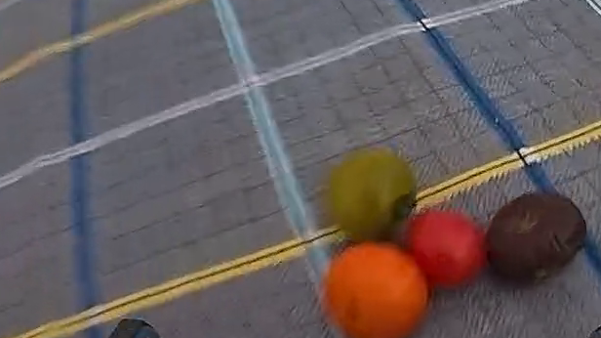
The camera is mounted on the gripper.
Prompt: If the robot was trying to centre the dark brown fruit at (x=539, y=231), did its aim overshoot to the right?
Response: no

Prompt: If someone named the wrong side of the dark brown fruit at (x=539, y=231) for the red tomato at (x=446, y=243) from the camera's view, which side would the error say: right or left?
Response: right

